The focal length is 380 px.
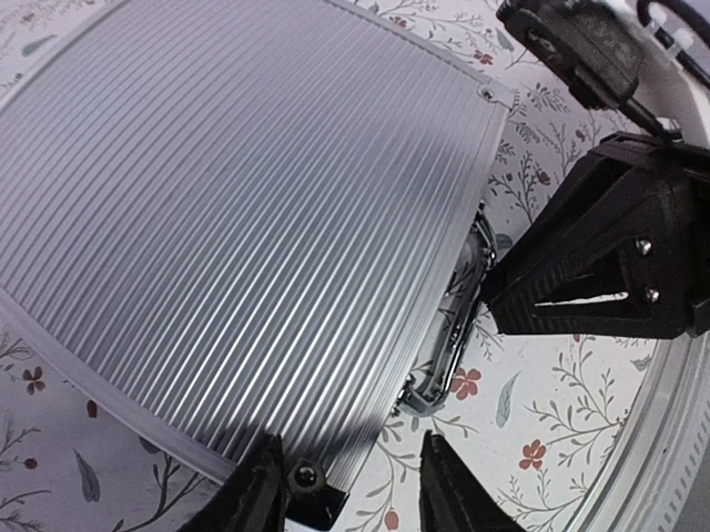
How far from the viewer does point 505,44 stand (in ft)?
0.933

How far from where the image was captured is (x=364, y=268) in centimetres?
11.9

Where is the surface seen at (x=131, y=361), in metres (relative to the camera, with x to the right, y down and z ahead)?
(-0.063, 0.029, 0.094)

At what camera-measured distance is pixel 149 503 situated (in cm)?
12.9

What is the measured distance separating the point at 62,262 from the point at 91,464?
101mm

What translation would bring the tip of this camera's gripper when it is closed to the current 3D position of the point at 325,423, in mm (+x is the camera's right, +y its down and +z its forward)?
(-8, -5, 8)

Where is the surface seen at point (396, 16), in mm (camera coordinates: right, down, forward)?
(37, -199, 261)

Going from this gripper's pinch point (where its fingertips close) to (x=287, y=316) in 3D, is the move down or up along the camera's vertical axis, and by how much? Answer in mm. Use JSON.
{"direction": "up", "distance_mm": 36}

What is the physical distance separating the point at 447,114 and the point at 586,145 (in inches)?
7.75

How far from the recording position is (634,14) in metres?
0.080

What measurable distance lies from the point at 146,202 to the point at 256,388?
0.068m

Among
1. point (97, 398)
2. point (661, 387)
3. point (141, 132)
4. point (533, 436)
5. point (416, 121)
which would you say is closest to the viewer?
point (97, 398)

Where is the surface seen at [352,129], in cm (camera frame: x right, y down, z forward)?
(0.0, -4.9, 13.5)

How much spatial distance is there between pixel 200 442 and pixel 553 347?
0.631 feet

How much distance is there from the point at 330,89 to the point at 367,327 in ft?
0.307

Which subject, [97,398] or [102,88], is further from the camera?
[102,88]

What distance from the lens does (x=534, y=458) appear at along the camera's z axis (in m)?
0.173

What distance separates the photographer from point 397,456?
16.1 cm

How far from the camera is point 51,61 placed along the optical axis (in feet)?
0.383

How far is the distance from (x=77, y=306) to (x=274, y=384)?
66 millimetres

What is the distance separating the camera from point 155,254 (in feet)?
0.345

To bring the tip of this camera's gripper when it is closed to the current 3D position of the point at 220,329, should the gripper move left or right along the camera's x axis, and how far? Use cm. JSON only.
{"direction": "left", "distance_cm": 3.8}

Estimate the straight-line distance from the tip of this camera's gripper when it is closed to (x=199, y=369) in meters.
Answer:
0.049

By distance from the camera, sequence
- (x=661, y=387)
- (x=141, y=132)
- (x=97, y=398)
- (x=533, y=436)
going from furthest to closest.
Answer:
(x=661, y=387)
(x=533, y=436)
(x=141, y=132)
(x=97, y=398)

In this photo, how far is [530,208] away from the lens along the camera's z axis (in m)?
0.225

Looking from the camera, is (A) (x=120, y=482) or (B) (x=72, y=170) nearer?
(B) (x=72, y=170)

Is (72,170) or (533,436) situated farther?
(533,436)
